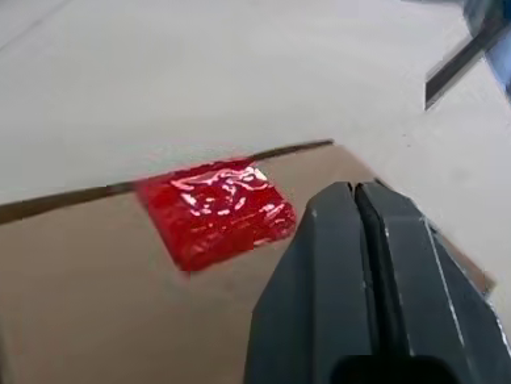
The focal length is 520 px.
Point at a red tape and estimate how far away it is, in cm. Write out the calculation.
Location: (218, 211)
Edge pixels: (157, 230), (273, 186)
Apparent size = sqrt((273 - 157)**2 + (230 - 186)**2) = 124 px
True size ~ 4.2 cm
Depth = focal length * true size / apparent size = 520 * 4.2 / 124 = 17.6 cm
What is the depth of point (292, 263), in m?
0.07
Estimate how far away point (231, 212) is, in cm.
16.7
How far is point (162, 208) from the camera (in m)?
0.16
